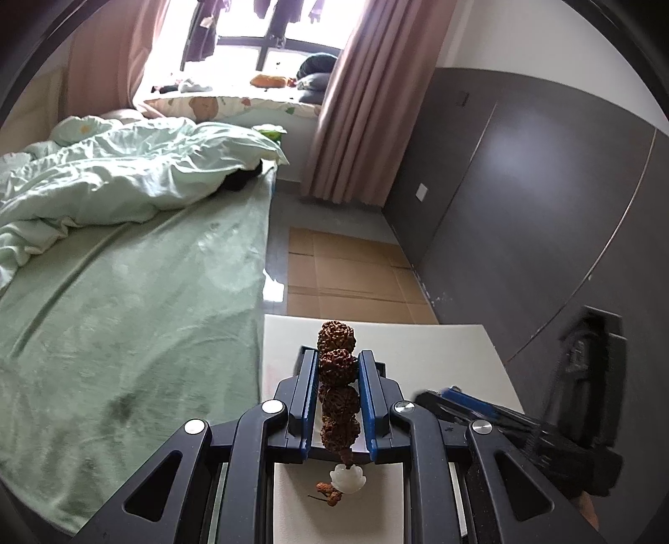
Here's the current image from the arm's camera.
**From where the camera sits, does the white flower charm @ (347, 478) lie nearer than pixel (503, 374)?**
yes

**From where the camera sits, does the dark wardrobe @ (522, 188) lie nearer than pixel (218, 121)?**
yes

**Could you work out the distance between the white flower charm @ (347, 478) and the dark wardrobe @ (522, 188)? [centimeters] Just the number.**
96.6

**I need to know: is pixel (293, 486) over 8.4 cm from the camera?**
yes

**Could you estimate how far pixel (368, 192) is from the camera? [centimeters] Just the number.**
161.3

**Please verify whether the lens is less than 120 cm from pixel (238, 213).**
yes

